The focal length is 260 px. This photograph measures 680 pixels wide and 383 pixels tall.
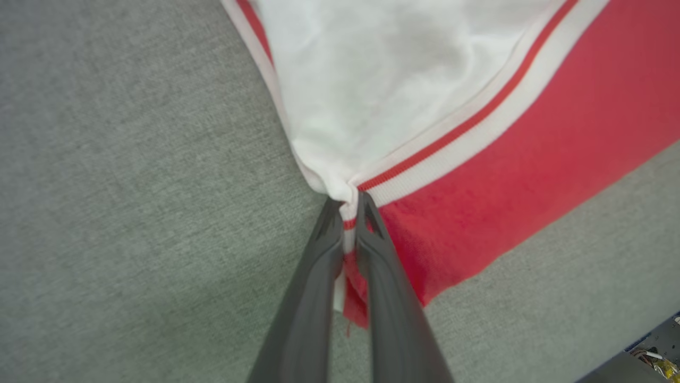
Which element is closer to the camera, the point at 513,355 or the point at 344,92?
the point at 344,92

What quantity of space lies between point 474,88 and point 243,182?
9.0 cm

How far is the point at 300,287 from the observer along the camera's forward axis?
0.06 m

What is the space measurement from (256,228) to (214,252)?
0.02 metres

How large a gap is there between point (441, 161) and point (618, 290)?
125mm

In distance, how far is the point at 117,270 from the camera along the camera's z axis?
91 millimetres

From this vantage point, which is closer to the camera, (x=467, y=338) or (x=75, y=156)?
(x=75, y=156)

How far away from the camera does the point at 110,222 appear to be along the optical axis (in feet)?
0.29

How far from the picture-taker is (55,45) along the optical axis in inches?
3.19

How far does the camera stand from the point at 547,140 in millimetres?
99

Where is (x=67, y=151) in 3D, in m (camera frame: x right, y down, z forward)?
(-0.094, -0.011, 0.085)

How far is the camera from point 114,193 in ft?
0.29

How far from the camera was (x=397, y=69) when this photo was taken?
0.09 meters

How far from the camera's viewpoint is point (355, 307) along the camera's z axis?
0.10 meters

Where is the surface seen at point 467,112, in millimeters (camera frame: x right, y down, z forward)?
(47, -26, 94)

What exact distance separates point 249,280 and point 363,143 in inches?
2.61

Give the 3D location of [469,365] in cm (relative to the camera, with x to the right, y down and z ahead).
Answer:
(6.1, 8.6, 11.8)

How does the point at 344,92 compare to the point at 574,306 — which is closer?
the point at 344,92

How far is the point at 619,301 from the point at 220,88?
0.694 ft

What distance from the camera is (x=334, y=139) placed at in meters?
0.09

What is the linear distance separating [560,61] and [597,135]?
0.04 meters
